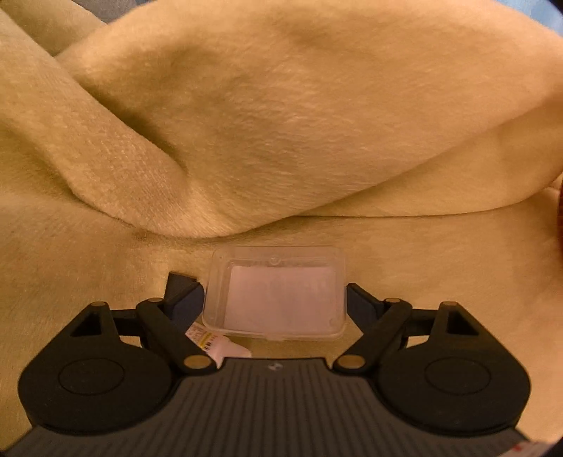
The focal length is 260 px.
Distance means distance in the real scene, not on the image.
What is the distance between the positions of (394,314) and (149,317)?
0.294ft

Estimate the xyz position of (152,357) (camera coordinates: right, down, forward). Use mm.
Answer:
(-36, 34, 60)

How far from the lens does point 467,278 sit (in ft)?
0.569

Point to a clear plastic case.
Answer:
(276, 293)

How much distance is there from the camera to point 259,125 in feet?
0.378

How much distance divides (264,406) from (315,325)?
0.094m

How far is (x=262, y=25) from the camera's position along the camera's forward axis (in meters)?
0.078

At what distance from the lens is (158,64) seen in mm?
88

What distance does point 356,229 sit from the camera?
0.194m

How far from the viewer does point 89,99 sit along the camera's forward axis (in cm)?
8.5

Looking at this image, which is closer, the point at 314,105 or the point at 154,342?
the point at 154,342

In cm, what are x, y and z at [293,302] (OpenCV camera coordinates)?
(0.6, 3.8, 14.4)

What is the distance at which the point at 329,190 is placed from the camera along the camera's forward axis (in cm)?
14.6

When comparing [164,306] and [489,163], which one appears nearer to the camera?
[164,306]

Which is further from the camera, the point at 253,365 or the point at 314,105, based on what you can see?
the point at 314,105

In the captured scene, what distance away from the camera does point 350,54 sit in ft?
0.286

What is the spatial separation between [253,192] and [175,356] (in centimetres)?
10.4

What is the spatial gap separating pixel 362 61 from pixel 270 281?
12.3 cm

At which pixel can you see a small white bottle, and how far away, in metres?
(221, 346), 0.146 metres

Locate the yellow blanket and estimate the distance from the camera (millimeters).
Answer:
[281, 123], 113 millimeters
